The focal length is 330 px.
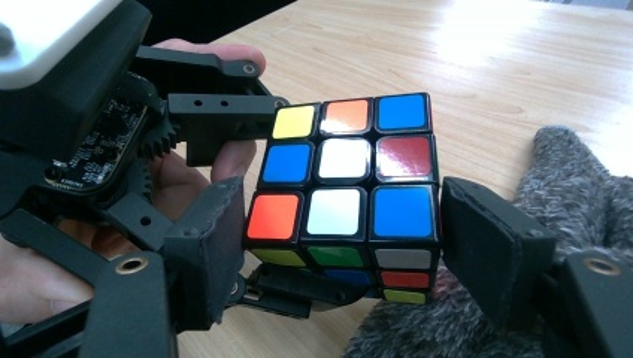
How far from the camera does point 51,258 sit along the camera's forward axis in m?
0.089

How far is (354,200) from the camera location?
84 millimetres

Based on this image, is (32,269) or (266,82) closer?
(32,269)

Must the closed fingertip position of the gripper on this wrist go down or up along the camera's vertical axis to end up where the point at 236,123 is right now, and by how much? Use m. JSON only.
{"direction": "up", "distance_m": 0.030}

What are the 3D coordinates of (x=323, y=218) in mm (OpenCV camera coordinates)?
(2, 11, 86)

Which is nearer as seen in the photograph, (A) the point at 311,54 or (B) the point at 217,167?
(B) the point at 217,167

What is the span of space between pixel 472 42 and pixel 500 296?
0.388m

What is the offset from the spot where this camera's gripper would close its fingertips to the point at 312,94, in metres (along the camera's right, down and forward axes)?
(-0.012, -0.096, 0.233)

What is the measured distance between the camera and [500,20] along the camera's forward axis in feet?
1.330

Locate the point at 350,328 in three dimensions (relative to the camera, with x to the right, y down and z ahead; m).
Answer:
(0.019, 0.082, 0.175)

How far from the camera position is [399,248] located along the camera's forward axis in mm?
77

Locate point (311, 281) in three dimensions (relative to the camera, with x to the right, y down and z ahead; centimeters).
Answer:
(-0.1, 3.4, 10.9)

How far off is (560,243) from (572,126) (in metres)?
0.197

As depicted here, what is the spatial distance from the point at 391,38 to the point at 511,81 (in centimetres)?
16.1

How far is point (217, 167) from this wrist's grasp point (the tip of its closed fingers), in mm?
61

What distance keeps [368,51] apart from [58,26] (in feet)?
1.236

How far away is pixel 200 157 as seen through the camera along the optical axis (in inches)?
5.99

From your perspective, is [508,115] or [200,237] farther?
[508,115]

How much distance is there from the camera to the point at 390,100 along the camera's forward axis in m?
0.102

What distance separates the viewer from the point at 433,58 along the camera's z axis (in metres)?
0.363

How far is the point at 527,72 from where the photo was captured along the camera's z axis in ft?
1.046

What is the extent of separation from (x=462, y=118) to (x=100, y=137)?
0.888 ft

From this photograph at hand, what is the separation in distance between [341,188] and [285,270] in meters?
0.038

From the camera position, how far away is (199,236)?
6.1 centimetres

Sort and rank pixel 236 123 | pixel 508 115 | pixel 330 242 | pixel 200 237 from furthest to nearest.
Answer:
pixel 508 115 → pixel 236 123 → pixel 330 242 → pixel 200 237

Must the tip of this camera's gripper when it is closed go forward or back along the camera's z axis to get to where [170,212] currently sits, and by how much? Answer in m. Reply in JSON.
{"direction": "forward", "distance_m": 0.039}

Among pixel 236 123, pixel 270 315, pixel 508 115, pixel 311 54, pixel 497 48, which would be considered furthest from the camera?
pixel 311 54
